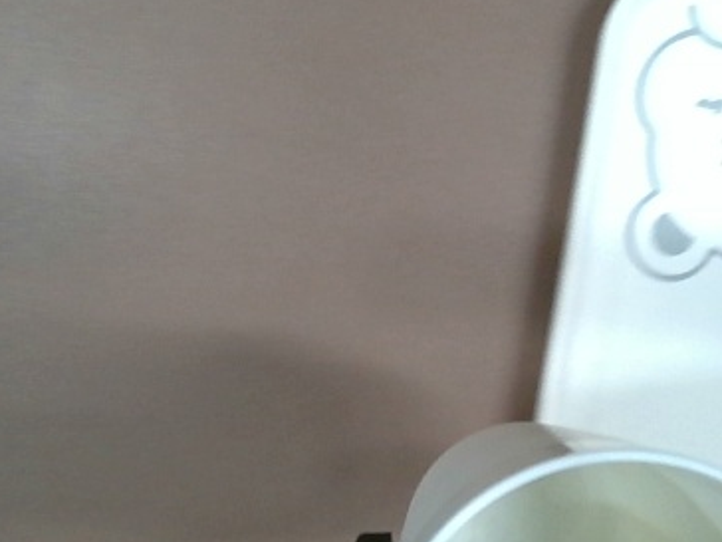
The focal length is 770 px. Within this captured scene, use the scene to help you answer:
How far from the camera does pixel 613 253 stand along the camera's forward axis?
251mm

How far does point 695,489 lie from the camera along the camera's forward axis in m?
0.165

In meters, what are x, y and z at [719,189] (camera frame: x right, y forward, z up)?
(0.121, 0.250, 0.028)

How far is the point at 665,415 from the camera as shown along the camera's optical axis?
25.6cm

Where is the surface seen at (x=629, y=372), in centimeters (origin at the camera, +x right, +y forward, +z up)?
(9.2, 25.5, -3.5)

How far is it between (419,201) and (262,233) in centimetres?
5.2

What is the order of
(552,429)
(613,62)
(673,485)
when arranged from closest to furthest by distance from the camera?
(673,485) < (552,429) < (613,62)

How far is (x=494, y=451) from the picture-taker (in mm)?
165

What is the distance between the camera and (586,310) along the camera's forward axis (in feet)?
0.829

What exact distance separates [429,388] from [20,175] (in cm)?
14.5

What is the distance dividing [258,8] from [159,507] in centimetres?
16.5

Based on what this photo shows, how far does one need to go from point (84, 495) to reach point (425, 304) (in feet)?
0.425

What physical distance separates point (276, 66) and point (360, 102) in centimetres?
2.8

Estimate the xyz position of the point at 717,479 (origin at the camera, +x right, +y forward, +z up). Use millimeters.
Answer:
(67, 135, -39)

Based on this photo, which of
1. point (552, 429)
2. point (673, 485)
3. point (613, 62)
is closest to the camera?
point (673, 485)

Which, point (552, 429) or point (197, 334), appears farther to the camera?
point (197, 334)

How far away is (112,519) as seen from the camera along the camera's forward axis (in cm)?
26.2

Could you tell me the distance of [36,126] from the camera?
25.0 cm

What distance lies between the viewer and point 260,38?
248 mm

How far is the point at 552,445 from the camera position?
154 mm

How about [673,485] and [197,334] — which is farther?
[197,334]

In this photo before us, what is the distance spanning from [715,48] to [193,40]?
167 mm

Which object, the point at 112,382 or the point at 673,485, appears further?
the point at 112,382
